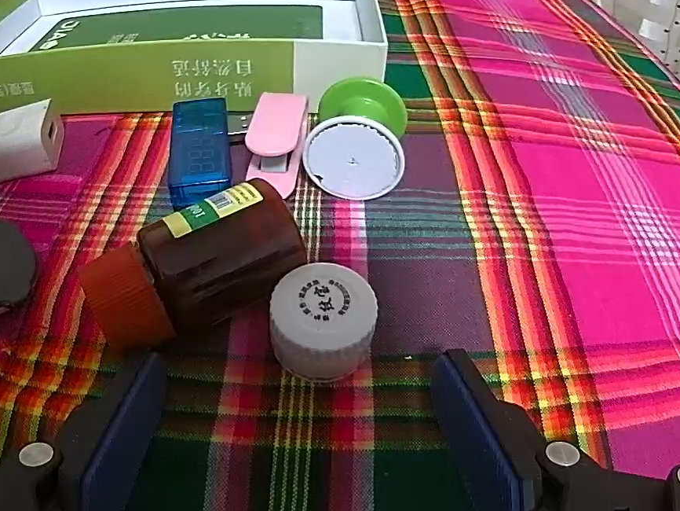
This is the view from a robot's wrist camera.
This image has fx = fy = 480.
Would it be wrong to deny that the brown bottle located at column 205, row 257 is to the left of the grey cap located at column 323, row 317, from the camera's perspective?
yes
Sorting the grey cap located at column 323, row 317 and the white charger by pixel x in descending order, which comes first, the white charger or the grey cap located at column 323, row 317?
the grey cap
Should I tell a person facing the camera to turn to their right from the pink clip to find the white charger?
yes
If this photo were flipped upside down, would the grey cap located at column 323, row 317 appear below the white charger?
no
